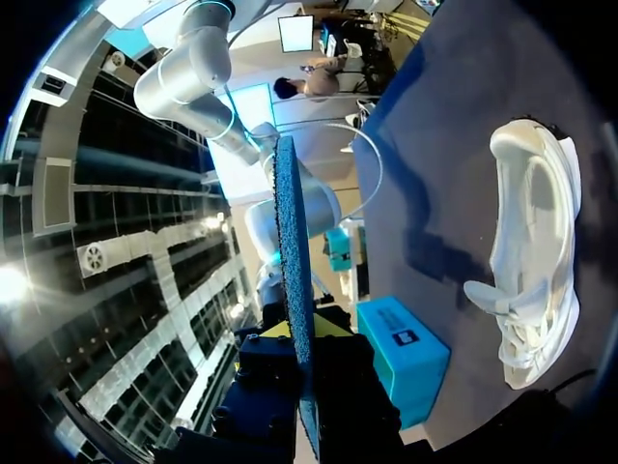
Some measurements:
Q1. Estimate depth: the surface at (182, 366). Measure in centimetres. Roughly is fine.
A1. Approximately 365 cm.

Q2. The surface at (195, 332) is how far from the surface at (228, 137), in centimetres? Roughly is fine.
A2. Approximately 571 cm.

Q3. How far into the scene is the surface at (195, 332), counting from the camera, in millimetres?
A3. Approximately 4538 mm.

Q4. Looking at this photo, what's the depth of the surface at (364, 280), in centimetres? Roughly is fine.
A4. Approximately 181 cm.

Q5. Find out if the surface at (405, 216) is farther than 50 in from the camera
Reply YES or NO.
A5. NO.

